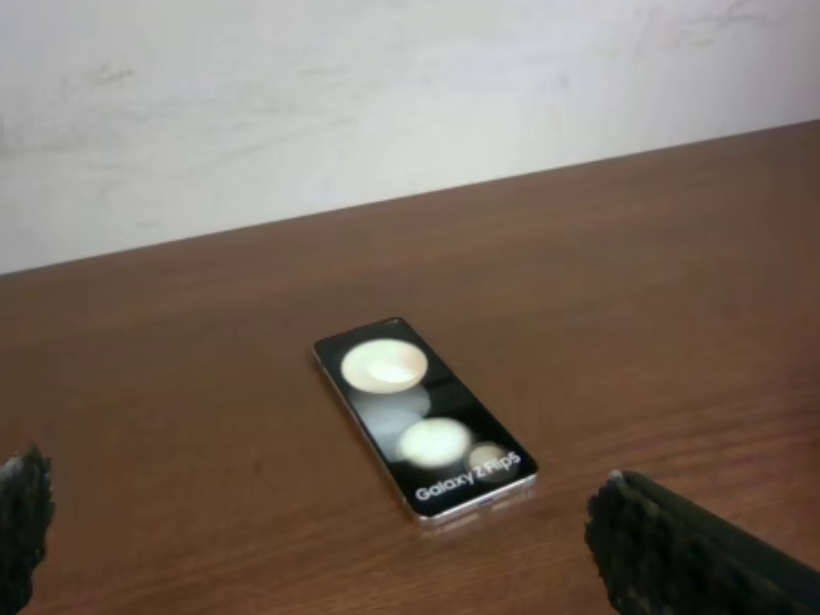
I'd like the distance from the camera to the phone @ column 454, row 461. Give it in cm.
31.1 centimetres from the camera.
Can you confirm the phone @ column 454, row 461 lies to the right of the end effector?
Yes
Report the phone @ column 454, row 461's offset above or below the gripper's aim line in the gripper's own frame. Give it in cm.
It's 14.6 centimetres down.
